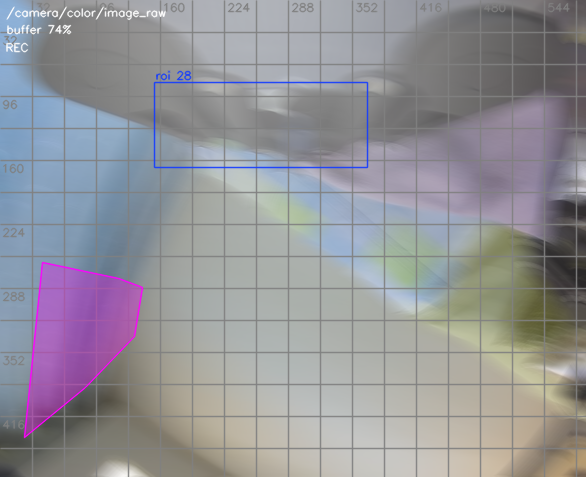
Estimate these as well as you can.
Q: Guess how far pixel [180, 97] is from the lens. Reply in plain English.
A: Maybe 6 cm.
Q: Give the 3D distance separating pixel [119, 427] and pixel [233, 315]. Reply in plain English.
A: Approximately 113 cm.
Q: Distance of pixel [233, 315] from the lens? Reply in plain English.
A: The camera is 114 cm from pixel [233, 315].
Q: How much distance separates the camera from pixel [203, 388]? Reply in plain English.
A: Roughly 117 cm.
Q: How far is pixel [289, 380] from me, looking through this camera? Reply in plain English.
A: It's roughly 110 cm from the lens.
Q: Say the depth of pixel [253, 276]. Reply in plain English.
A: Pixel [253, 276] sits about 112 cm away.
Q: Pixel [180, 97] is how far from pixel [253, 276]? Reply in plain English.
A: About 109 cm, straight-line.
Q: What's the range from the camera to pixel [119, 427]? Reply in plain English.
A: It's 105 cm away.
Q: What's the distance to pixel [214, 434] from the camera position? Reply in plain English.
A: It's about 116 cm away.
